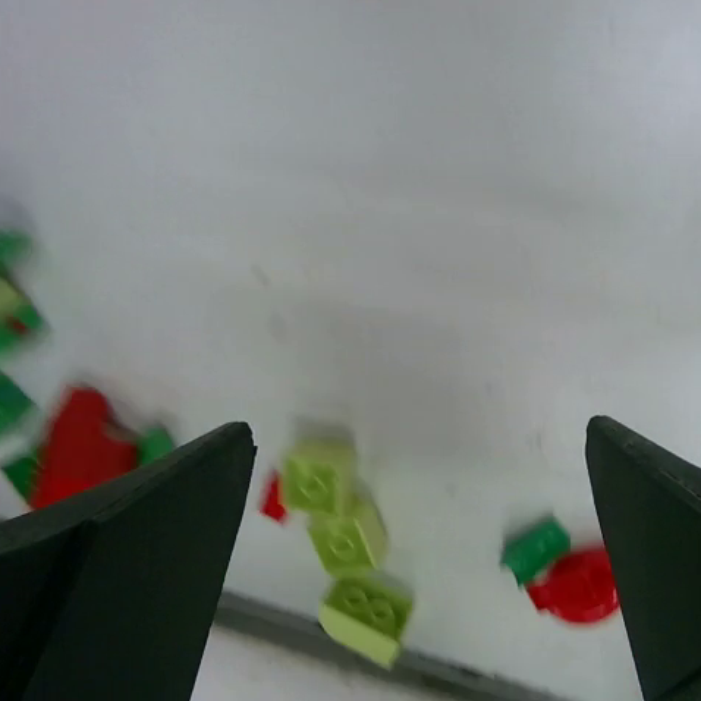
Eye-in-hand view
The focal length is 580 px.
Along the approach direction, how far is the tiny red lego at [577, 593] past the fingertips? Answer: Roughly 1.0 cm
What's the remaining forward stroke to the small green brick at [365, 615]? Answer: Roughly 1.2 cm
how far sideways is the small green brick at [365, 615] from the tool tip Answer: Left 3.4 cm
Which way is the tiny red lego at [577, 593], left or right of the gripper jaws? Answer: Right
